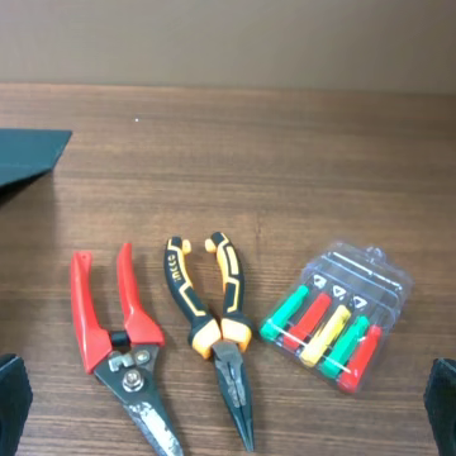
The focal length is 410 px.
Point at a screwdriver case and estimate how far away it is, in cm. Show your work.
Pixel: (332, 318)
Endpoints: (299, 279), (386, 337)
Size in the image = sqrt((386 - 299)**2 + (337 - 279)**2) = 105 px
True size ~ 7.1 cm
Depth = focal length * true size / size in the image = 410 * 7.1 / 105 = 27.7 cm
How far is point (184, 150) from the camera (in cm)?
45.7
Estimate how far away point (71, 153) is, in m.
0.440
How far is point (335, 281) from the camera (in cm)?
30.2
